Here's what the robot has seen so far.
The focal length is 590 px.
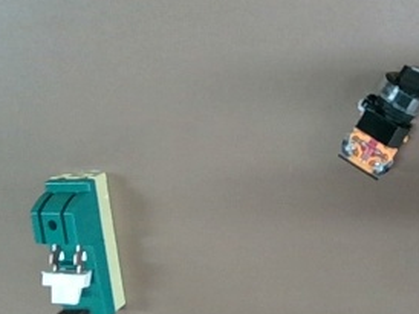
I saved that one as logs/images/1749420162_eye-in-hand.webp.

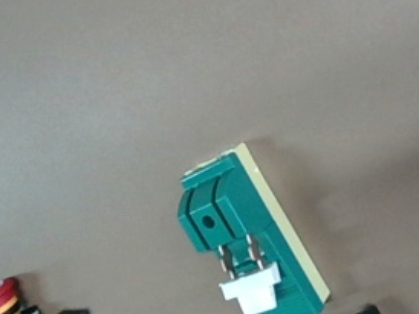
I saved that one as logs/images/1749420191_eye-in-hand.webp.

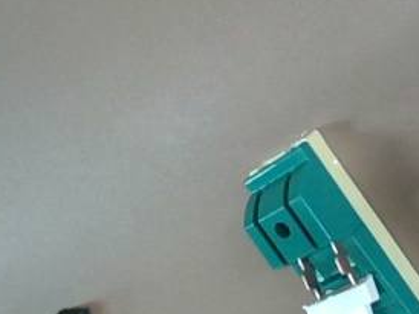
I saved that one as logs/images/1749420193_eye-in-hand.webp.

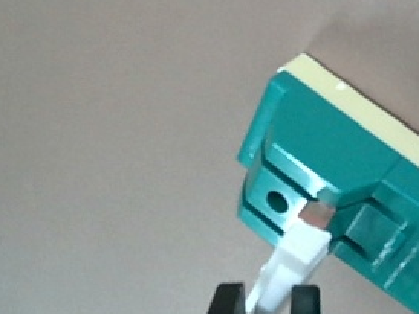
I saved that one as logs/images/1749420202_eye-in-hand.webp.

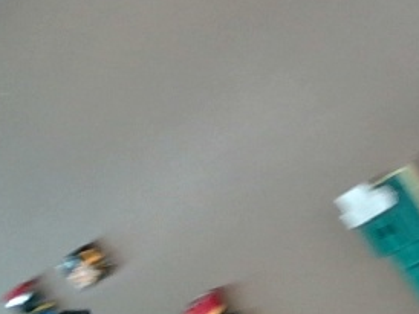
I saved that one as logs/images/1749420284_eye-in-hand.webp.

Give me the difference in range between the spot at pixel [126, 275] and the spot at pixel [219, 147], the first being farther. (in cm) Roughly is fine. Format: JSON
{"value_cm": 15}
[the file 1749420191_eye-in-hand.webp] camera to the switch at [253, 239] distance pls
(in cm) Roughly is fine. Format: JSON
{"value_cm": 37}
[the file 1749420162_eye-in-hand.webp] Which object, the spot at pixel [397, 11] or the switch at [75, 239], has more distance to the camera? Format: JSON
{"value": "switch at [75, 239]"}
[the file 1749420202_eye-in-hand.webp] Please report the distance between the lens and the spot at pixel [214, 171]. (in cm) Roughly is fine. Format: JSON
{"value_cm": 27}
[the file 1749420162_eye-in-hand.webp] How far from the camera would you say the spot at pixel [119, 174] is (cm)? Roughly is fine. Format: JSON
{"value_cm": 51}
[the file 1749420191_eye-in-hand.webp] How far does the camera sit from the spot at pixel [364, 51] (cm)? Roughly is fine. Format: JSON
{"value_cm": 33}
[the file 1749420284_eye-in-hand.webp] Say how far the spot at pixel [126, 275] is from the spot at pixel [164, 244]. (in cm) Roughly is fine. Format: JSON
{"value_cm": 9}
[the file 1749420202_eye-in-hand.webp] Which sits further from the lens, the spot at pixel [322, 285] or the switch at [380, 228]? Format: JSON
{"value": "spot at pixel [322, 285]"}
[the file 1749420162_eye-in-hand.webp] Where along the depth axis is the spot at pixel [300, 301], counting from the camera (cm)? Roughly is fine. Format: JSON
{"value_cm": 47}
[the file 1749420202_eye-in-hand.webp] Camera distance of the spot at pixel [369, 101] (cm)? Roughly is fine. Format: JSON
{"value_cm": 21}
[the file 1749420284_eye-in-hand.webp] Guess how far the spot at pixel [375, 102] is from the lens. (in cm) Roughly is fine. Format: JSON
{"value_cm": 45}
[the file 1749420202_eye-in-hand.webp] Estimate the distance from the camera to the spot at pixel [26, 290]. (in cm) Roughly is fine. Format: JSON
{"value_cm": 45}
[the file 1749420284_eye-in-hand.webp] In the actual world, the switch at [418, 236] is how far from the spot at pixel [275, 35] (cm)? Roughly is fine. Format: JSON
{"value_cm": 20}
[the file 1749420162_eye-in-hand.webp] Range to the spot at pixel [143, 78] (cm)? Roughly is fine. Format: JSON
{"value_cm": 48}
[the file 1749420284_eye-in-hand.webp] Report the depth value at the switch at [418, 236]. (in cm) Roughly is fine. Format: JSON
{"value_cm": 42}
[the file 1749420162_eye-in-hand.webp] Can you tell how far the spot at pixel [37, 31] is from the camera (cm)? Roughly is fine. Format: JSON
{"value_cm": 51}
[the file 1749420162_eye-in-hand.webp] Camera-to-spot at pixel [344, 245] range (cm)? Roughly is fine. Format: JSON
{"value_cm": 44}
